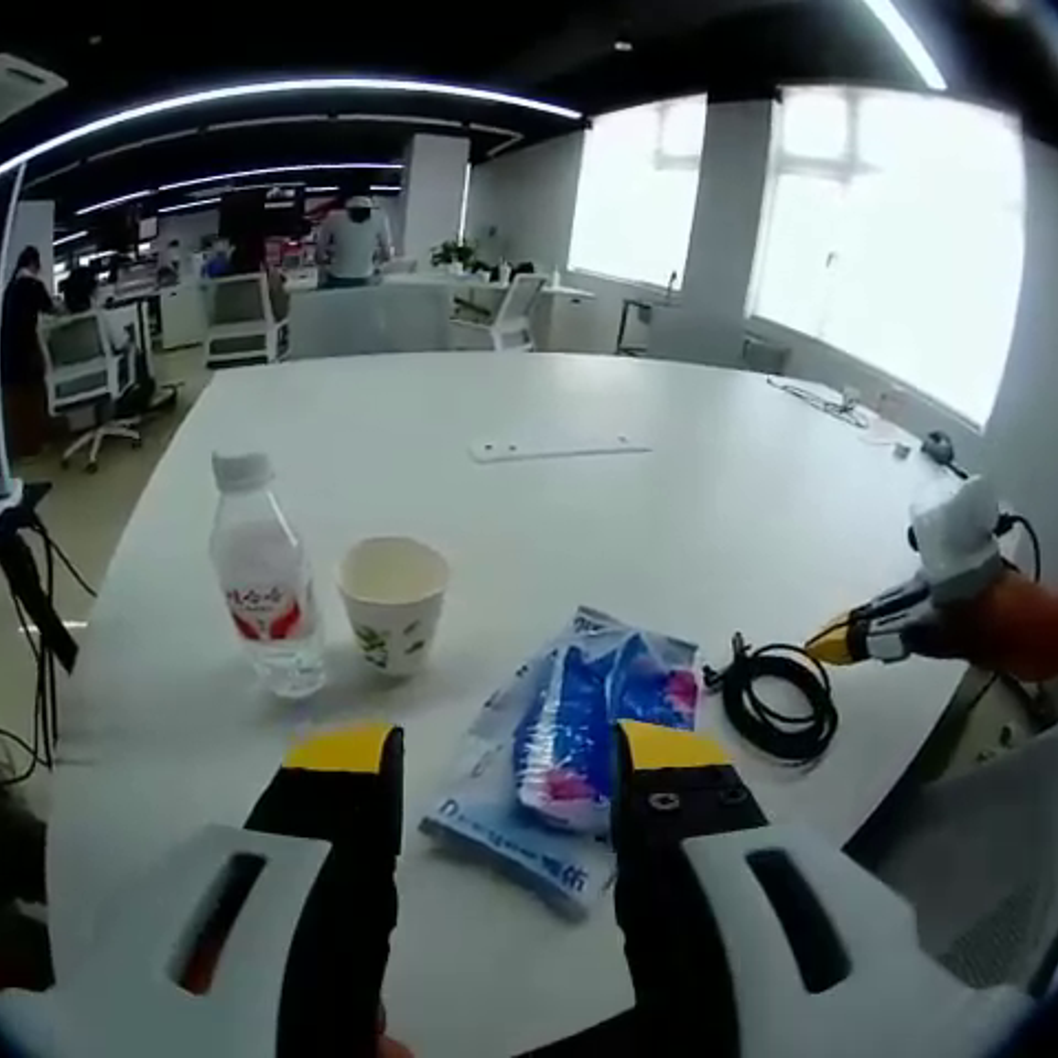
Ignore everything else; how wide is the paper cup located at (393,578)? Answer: approx. 6.4 cm
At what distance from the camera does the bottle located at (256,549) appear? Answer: approx. 21.2 cm
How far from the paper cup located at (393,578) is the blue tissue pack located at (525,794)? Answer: approx. 16.4 cm
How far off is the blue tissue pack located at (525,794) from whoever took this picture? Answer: approx. 22.5 cm
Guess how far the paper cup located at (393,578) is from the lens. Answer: approx. 30.7 cm
